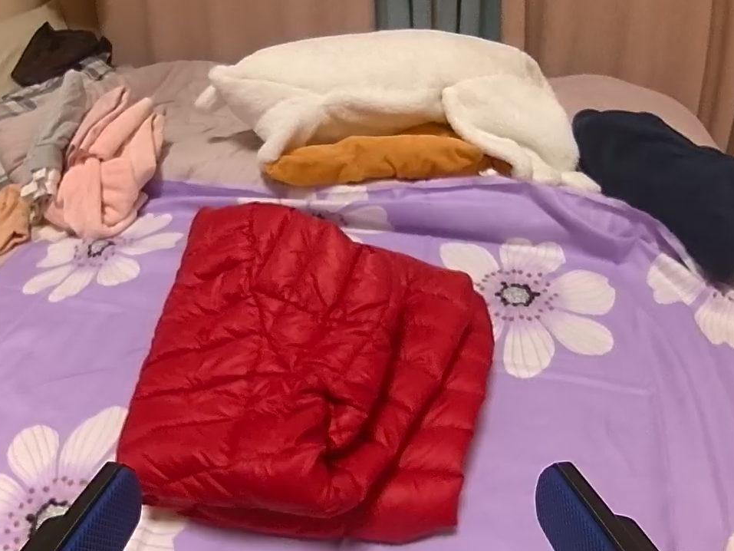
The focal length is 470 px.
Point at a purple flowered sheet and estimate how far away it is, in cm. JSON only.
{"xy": [689, 456], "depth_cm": 31.7}
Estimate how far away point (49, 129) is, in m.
0.627
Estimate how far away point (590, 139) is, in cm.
57.1
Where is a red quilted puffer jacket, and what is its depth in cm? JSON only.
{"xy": [306, 379], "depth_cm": 27.1}
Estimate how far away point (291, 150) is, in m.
0.611
